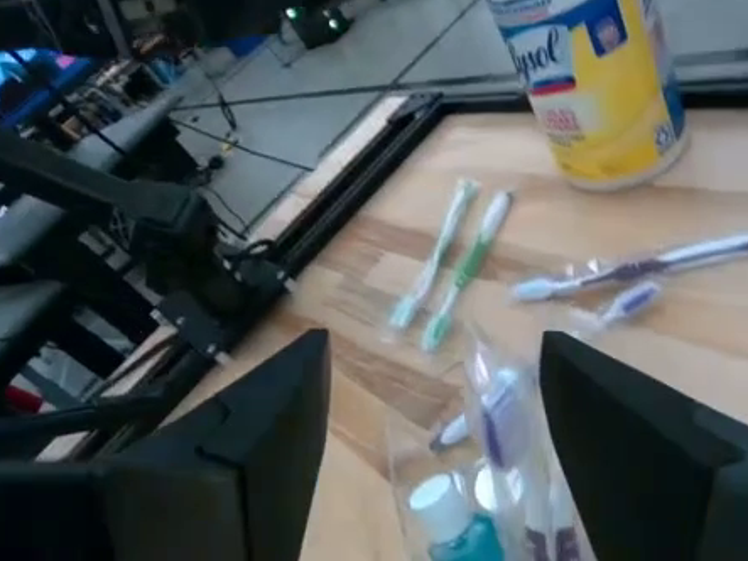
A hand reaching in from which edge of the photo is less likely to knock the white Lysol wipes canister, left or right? left
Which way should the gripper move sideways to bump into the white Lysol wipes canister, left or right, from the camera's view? right
